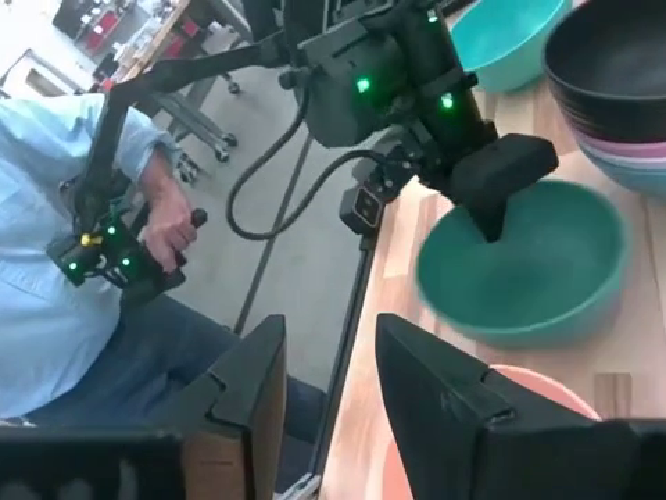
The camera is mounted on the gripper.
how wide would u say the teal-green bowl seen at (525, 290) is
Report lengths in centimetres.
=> 15.2 cm
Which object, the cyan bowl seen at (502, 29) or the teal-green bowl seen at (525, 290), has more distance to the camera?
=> The cyan bowl
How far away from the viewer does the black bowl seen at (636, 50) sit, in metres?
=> 0.344 m
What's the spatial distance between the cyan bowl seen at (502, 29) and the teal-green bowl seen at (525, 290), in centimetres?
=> 36.9 cm
